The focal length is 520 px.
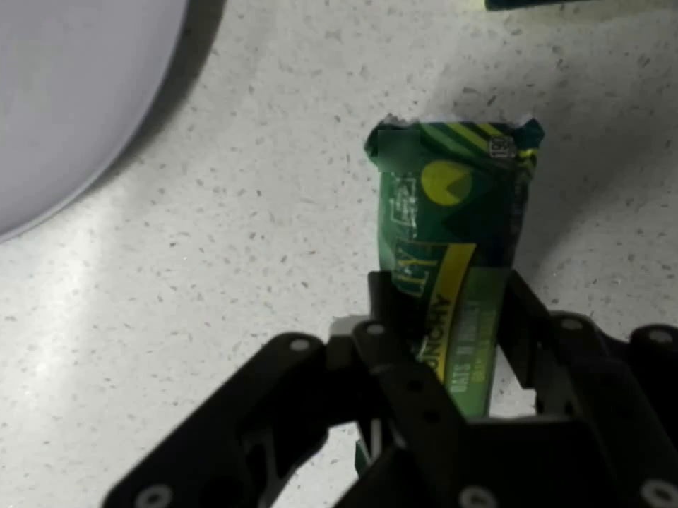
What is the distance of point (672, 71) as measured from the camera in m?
0.179

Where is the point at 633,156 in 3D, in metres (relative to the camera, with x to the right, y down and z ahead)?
(0.111, -0.037, 0.191)

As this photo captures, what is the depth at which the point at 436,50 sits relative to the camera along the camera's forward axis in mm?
179

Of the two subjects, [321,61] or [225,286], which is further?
[225,286]

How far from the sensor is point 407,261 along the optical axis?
0.470 ft

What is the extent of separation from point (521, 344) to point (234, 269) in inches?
4.64

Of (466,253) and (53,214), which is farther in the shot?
(53,214)

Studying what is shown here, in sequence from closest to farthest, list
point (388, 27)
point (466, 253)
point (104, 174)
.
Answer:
1. point (466, 253)
2. point (388, 27)
3. point (104, 174)

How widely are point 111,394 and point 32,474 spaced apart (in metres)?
0.066

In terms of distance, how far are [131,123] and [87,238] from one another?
0.192ft

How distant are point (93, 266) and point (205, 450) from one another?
0.149m

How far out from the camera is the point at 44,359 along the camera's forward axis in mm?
230

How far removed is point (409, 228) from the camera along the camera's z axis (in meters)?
0.140

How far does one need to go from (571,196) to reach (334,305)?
10.4 cm

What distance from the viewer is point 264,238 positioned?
0.206 metres

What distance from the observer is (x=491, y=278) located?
0.470 feet

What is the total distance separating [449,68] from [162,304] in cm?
14.8

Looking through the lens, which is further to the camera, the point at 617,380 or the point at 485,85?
the point at 485,85

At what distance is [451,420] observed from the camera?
0.087 m

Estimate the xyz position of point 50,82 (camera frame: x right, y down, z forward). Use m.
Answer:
(-0.100, -0.060, 0.180)

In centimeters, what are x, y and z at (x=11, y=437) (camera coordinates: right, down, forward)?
(-15.3, 8.6, 24.6)

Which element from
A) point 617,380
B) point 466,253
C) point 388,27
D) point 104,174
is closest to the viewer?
point 617,380

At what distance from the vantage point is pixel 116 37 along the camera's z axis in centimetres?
17.4
